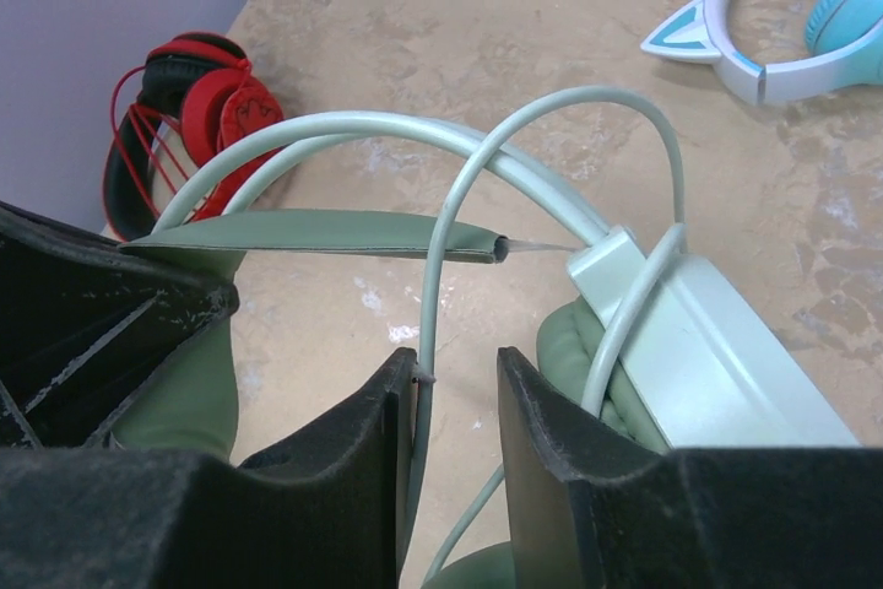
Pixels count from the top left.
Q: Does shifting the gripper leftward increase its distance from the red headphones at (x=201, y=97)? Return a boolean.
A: false
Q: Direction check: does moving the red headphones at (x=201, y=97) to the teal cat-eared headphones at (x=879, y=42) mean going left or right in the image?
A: right
